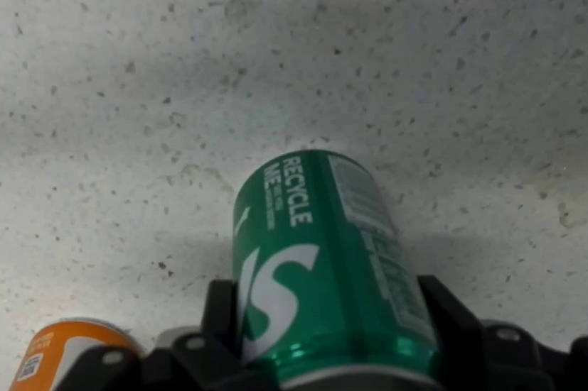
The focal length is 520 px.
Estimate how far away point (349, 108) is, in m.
0.176
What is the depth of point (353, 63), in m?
0.167
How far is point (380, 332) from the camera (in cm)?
11.8
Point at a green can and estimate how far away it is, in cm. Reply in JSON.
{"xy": [333, 320], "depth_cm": 12.0}
